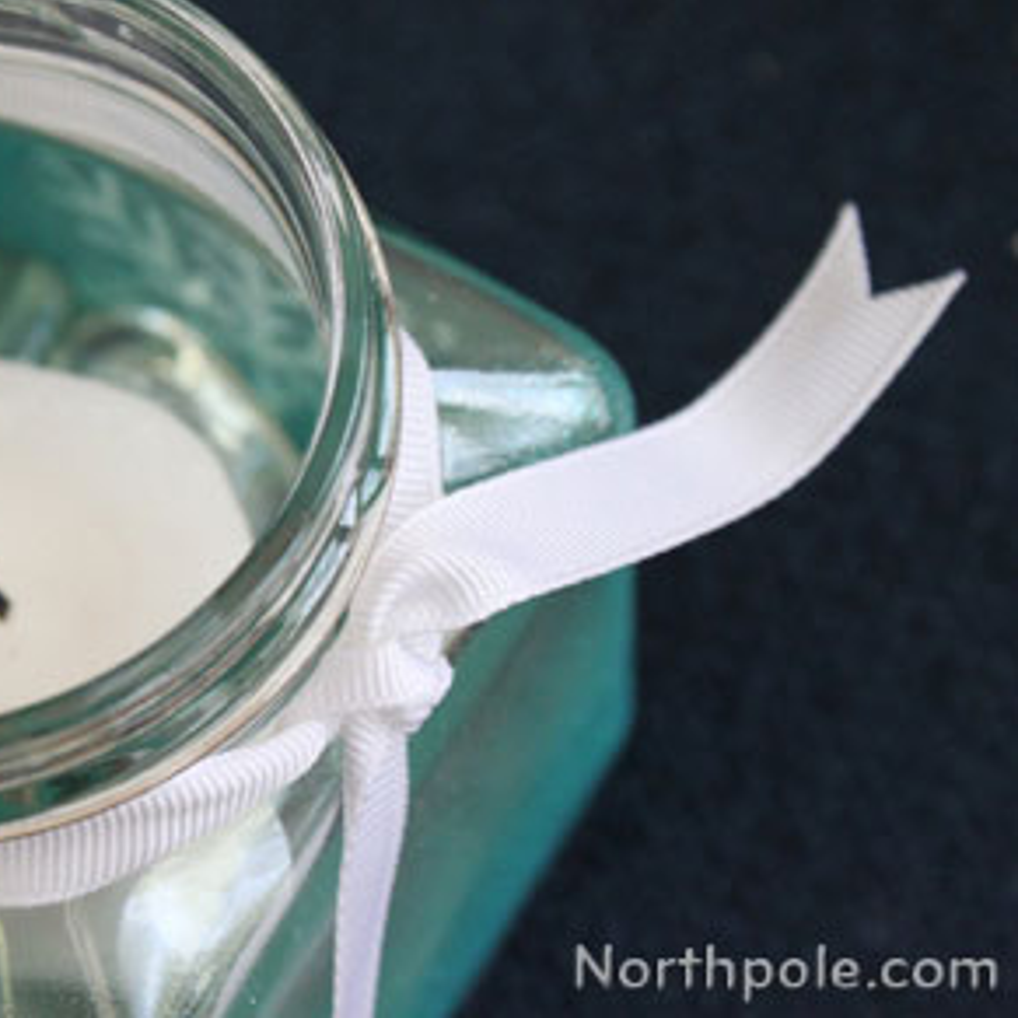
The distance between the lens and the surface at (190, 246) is 29.1 cm.
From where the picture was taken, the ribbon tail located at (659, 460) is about 27.8 cm away.
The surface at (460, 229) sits 35.6 cm from the camera.
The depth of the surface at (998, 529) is 34.1 cm.
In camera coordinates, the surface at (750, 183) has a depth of 35.6 cm.
